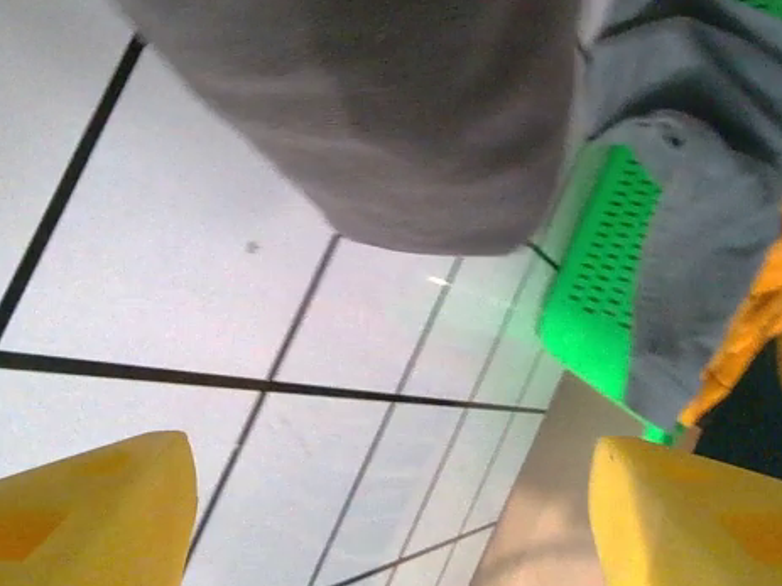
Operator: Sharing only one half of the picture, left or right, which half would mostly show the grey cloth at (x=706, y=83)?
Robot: right
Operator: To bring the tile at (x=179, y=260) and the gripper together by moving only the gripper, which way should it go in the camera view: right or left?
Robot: left
